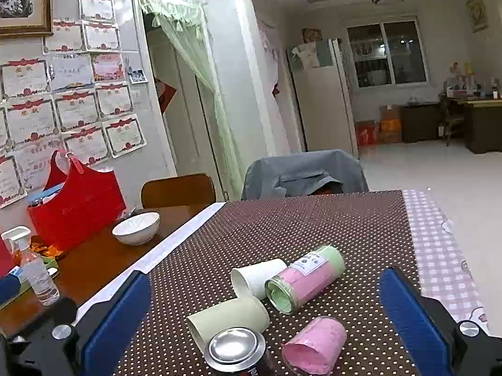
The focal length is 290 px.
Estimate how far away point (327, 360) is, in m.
0.278
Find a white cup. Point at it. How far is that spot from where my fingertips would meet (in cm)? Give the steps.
Where the fingertips would meet: at (268, 269), depth ~ 12.9 cm
White cup: at (246, 279), depth ~ 44.7 cm
Forward = object depth - fingertip depth = 44.7 - 12.9 = 31.8 cm
Right of the fingertips ~ -3.1 cm
Down from the fingertips ~ 10.9 cm
Total distance = sqrt(forward**2 + right**2 + down**2) = sqrt(31.8**2 + (-3.1)**2 + 10.9**2) = 33.8 cm
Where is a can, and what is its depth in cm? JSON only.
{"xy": [236, 354], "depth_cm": 24.0}
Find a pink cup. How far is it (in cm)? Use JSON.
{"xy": [311, 353], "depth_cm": 30.5}
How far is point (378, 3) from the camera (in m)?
2.998
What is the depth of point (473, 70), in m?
3.629
